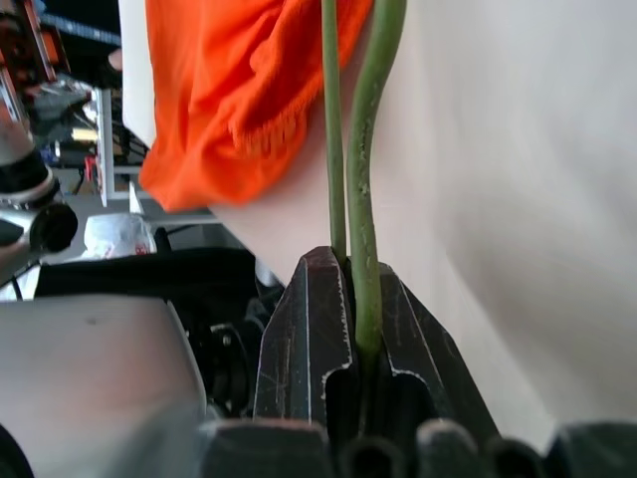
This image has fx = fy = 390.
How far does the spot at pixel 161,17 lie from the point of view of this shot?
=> 32 cm
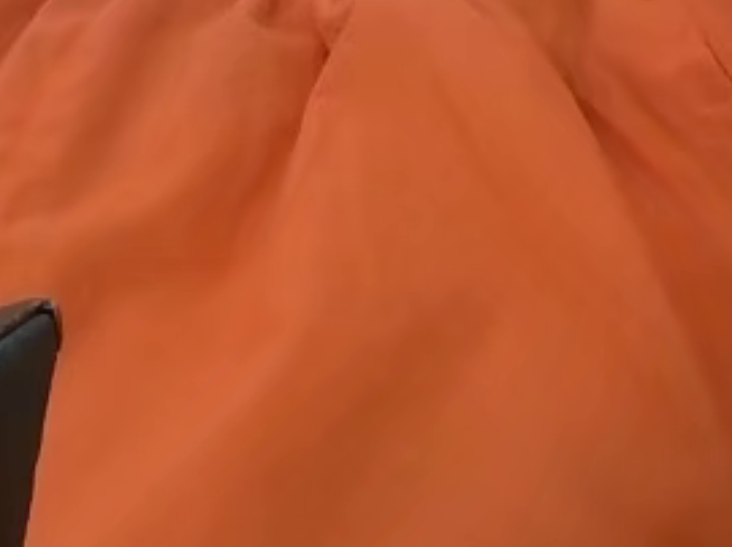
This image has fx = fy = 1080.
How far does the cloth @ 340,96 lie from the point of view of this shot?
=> 25 cm
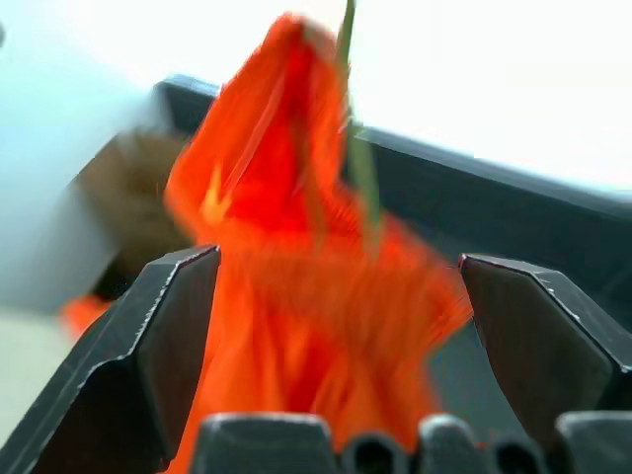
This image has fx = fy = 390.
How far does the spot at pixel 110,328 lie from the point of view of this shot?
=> 6 cm
